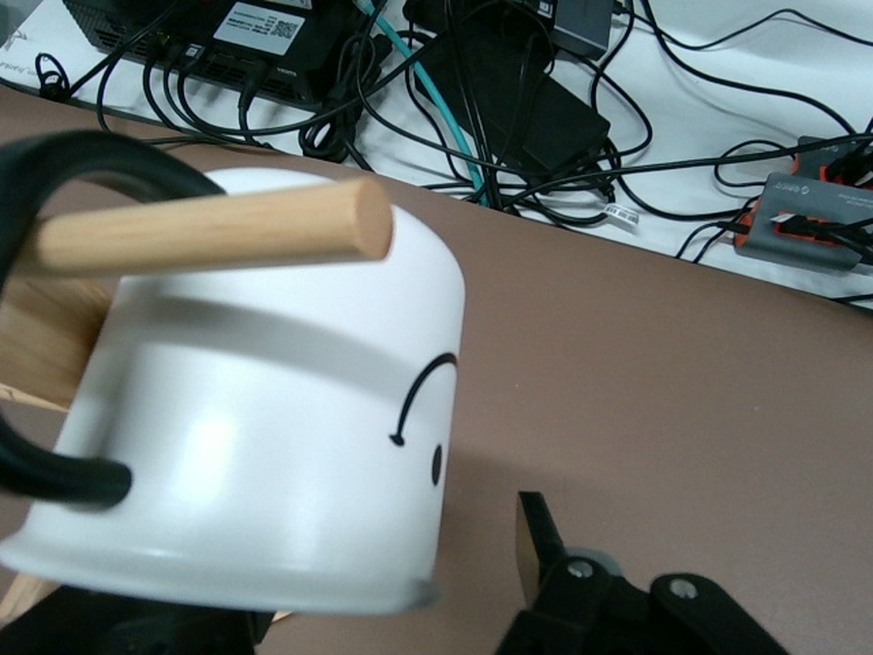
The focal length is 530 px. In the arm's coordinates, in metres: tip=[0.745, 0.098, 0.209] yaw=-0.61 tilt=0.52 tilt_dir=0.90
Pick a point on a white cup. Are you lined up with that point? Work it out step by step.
White cup: at (270, 403)
Spot straight below the gripper: (407, 533)
Error right in the picture ≈ -0.022 m
Error up in the picture ≈ 0.016 m
Picture right, in the arm's axes = (cos(yaw), sin(yaw)) = (cos(-0.61), sin(-0.61)) = (0.820, -0.573)
Picture up, in the arm's axes = (-sin(yaw), cos(yaw)) = (0.573, 0.820)
Move = error right × picture right + error up × picture up = -0.022 × (0.820, -0.573) + 0.016 × (0.573, 0.820) = (-0.009, 0.026) m
Goal = tip + move = (0.745, 0.098) + (-0.009, 0.026) = (0.736, 0.124) m
Length of the move = √((-0.009)² + 0.026²) = 0.028 m
Lined up (within 0.02 m)? 0.028 ≥ 0.02, so no
